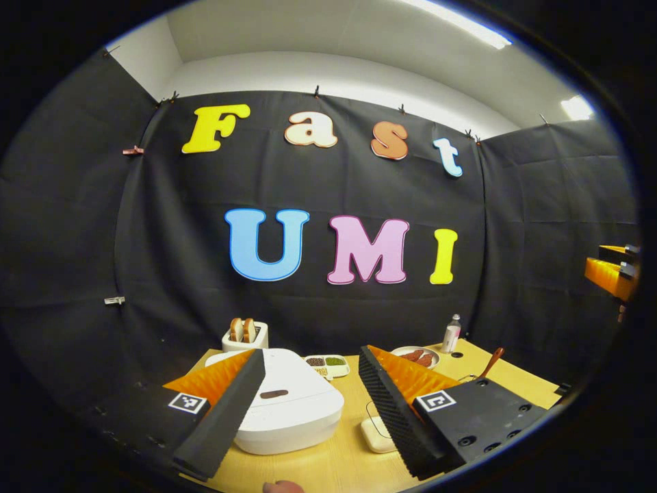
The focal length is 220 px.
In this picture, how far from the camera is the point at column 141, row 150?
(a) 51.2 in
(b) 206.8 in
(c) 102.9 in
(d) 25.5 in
(d)

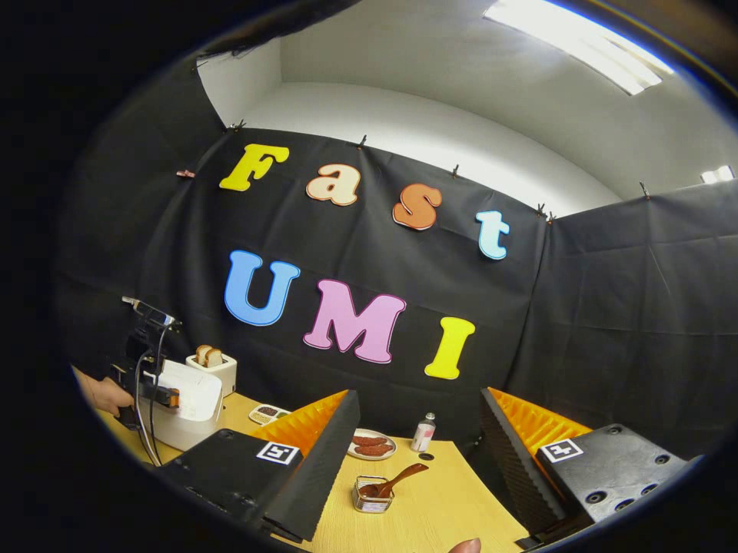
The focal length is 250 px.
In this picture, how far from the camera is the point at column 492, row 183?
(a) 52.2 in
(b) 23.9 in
(a)

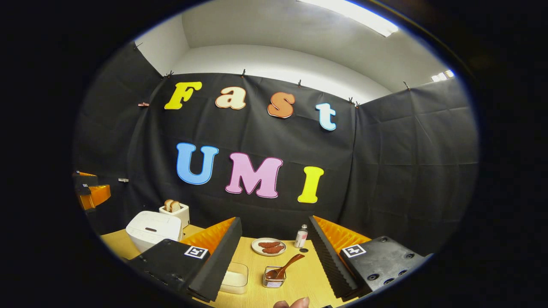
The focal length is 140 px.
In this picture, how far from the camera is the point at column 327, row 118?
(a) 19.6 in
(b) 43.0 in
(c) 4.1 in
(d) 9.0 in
(b)

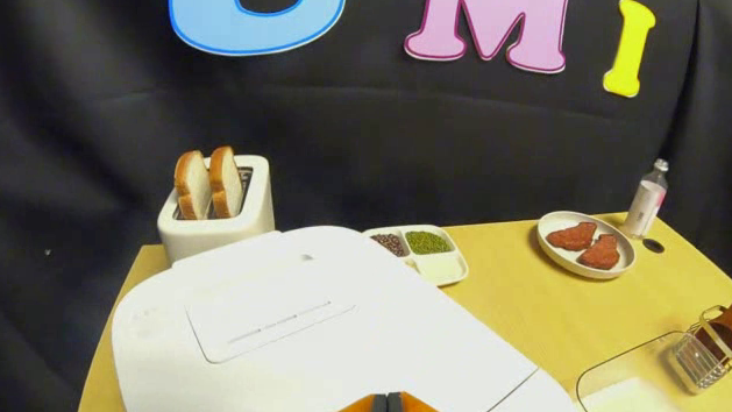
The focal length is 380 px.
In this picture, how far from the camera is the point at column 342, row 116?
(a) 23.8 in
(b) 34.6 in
(a)

